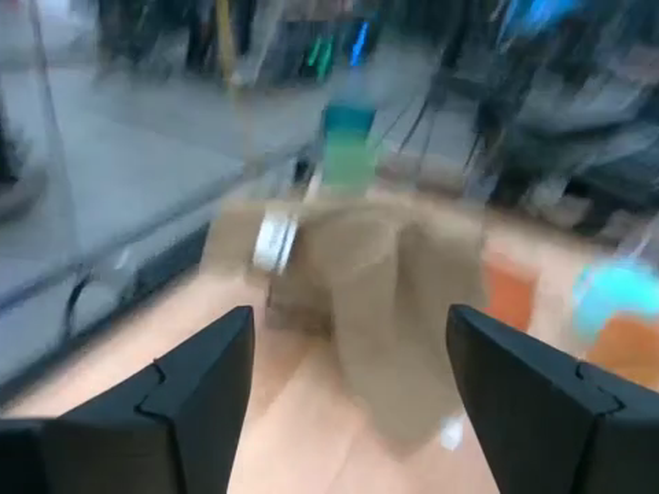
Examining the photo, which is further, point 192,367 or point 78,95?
point 78,95

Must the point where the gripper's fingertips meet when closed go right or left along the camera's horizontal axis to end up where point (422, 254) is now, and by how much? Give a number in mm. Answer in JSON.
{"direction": "right", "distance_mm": 88}

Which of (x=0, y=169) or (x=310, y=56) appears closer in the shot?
(x=0, y=169)

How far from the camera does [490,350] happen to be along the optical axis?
0.280ft

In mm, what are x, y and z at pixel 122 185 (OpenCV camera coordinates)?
(-1229, -362, 2586)

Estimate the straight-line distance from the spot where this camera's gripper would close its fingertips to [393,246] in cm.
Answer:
33.9

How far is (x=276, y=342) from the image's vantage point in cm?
53.8

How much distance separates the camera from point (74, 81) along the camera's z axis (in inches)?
156.30

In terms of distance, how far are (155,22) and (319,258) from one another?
4.407 metres

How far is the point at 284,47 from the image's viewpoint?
13.874 ft

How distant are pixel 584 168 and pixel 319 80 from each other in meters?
3.996

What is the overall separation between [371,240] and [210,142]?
3143 mm

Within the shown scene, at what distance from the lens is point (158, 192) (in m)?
2.591

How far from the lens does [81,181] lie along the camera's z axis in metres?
2.557

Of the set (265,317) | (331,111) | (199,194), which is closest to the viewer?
(265,317)

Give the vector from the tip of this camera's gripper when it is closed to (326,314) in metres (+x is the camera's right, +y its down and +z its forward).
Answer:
(-0.011, 0.062, 0.430)

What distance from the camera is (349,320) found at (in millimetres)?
446

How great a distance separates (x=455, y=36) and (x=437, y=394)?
4.023 ft

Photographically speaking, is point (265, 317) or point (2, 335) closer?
point (265, 317)

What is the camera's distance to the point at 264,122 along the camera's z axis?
12.624ft

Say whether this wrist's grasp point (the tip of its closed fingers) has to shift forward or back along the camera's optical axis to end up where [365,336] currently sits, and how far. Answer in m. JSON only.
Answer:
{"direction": "forward", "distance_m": 0.352}

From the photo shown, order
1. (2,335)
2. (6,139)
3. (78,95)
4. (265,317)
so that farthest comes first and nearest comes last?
(78,95) → (6,139) → (2,335) → (265,317)

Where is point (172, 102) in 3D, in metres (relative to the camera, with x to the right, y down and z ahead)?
(-1.417, -1.301, 3.939)

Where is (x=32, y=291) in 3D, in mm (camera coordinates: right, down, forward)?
(-1228, 184, 1772)

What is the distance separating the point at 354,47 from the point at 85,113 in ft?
9.023

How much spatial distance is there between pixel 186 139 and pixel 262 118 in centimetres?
85.8

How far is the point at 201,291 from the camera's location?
0.590 meters
